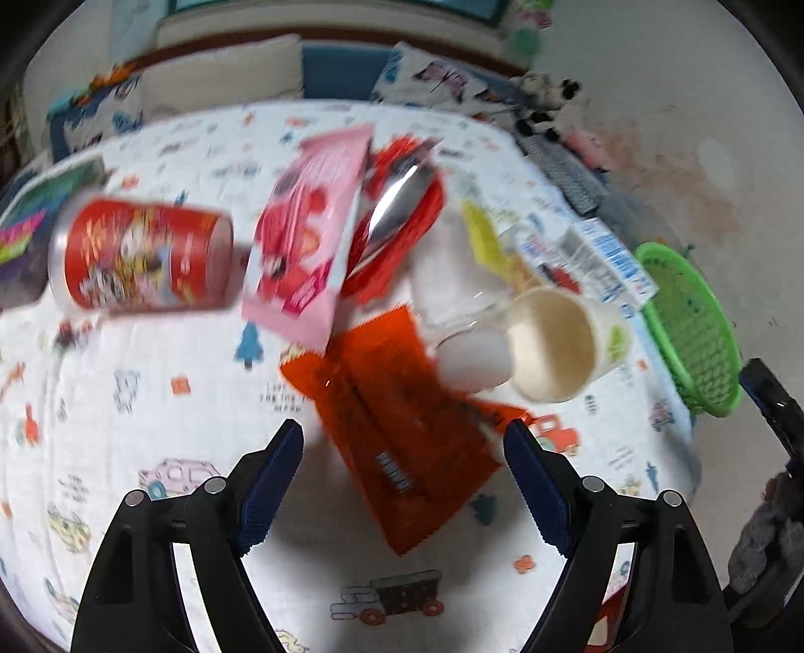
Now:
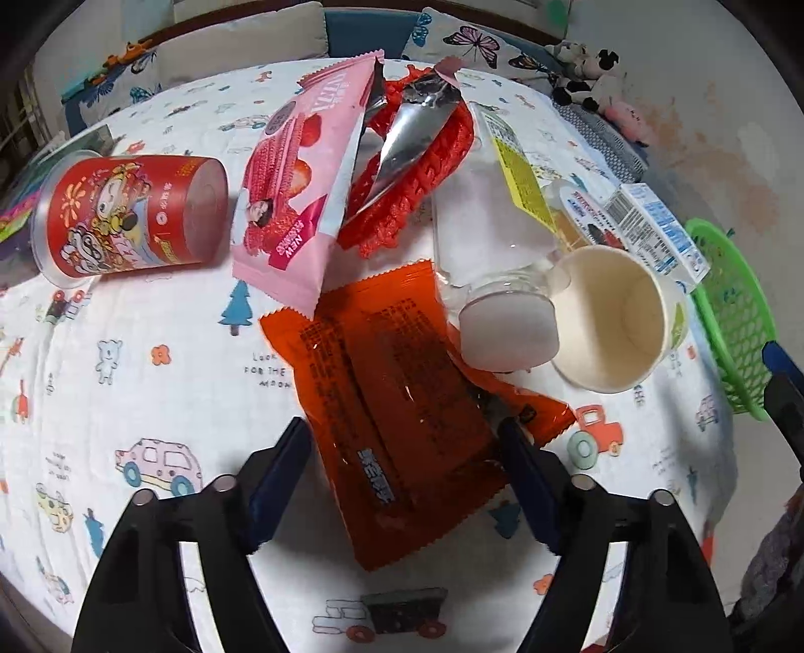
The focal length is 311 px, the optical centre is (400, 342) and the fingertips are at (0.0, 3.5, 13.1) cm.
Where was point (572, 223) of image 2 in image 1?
[526, 265]
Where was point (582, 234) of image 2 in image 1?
[535, 274]
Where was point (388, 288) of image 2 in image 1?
[380, 329]
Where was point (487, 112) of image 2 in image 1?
[453, 160]
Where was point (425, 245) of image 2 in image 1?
[404, 290]
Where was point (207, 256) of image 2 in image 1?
[219, 299]
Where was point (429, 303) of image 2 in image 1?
[412, 340]
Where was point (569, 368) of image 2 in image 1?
[525, 386]
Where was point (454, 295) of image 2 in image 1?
[431, 332]
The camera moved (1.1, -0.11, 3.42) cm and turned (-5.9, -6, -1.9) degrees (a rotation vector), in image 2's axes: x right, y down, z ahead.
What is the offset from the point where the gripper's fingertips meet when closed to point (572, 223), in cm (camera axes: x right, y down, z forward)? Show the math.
In image 1: (526, 265)
Lens distortion: too large to triangulate
Estimated depth ~ 15.6 cm
Right of the camera ~ 10.3 cm
Down from the camera ~ -7.2 cm
Offset = (right, down, depth) - fingertips = (10.3, -7.2, 15.6) - (0.0, 3.5, 13.1) = (10.3, -10.7, 2.5) cm
If I closed now, would that point be between the fingertips? no
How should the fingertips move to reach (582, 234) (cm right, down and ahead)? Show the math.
In image 1: (535, 274)
Lens distortion: too large to triangulate
Estimated depth ~ 15.4 cm
Right of the camera ~ 10.8 cm
Down from the camera ~ -6.4 cm
Offset = (right, down, depth) - fingertips = (10.8, -6.4, 15.4) - (0.0, 3.5, 13.1) = (10.8, -9.9, 2.3) cm
If I closed now, would that point be between the fingertips? no
